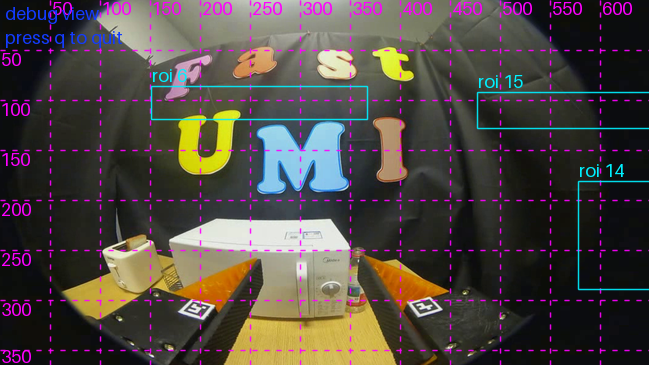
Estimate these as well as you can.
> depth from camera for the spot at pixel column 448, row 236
~68.2 centimetres
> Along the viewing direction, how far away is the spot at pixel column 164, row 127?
~70.7 centimetres
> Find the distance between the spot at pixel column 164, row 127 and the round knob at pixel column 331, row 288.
~102.7 centimetres
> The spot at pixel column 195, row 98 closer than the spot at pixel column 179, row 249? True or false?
False
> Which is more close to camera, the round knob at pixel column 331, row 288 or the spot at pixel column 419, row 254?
The round knob at pixel column 331, row 288
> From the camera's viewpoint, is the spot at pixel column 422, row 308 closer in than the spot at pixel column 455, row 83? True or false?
True
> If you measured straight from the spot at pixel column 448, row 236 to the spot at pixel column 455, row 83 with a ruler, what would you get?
~76.2 centimetres
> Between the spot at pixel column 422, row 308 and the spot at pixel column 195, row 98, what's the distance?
~108.6 centimetres
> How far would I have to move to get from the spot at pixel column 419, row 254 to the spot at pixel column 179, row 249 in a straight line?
~82.9 centimetres
